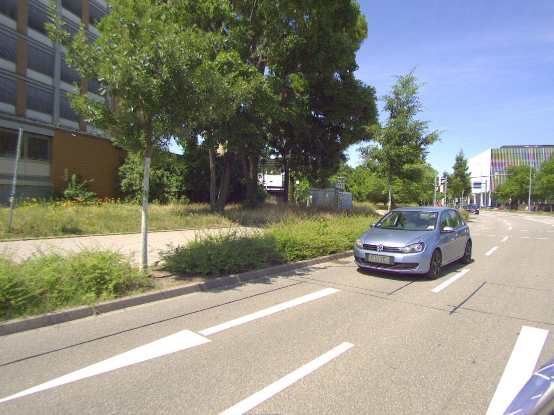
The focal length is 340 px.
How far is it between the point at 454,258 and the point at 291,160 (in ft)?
45.9

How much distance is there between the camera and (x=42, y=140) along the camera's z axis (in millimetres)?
19858

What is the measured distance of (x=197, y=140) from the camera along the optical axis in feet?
56.2

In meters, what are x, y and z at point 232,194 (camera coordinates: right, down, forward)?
(-3.97, -1.13, 30.87)

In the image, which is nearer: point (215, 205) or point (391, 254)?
point (391, 254)

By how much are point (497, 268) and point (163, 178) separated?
2528 cm

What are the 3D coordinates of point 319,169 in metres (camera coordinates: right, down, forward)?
(2.87, -2.44, 23.25)

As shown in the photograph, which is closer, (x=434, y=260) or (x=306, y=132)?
(x=434, y=260)

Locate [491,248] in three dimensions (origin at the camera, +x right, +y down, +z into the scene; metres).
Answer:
(7.36, 1.36, 11.97)

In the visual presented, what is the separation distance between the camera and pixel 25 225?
10.4 m

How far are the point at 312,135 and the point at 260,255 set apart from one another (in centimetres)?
1228

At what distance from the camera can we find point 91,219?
12764mm

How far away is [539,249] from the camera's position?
11574mm

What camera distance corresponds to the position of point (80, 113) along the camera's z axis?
5.92 metres

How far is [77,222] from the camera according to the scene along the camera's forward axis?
12.0 metres

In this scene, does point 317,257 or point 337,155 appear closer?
point 317,257

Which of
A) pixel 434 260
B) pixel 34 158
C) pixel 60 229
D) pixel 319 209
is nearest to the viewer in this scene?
pixel 434 260

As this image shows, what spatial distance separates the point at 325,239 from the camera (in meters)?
9.38

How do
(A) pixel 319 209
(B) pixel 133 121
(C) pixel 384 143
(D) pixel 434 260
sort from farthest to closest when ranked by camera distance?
(A) pixel 319 209
(C) pixel 384 143
(D) pixel 434 260
(B) pixel 133 121

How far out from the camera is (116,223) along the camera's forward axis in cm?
1232

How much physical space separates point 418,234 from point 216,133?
10308mm

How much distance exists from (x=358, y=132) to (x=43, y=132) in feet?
58.7

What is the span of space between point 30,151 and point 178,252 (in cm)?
1764
